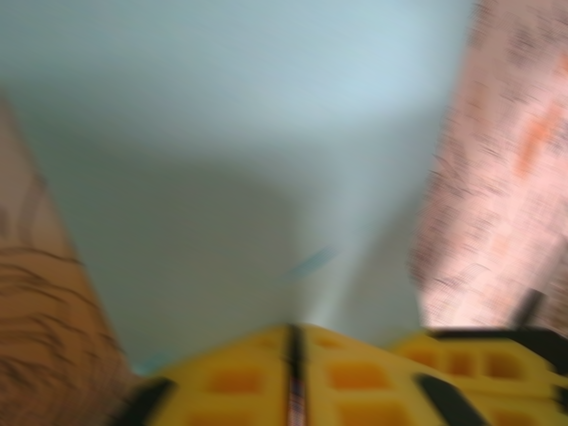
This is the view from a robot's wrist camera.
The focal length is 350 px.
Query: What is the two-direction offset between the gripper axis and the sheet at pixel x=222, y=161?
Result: 1.3 centimetres left and 5.3 centimetres up.
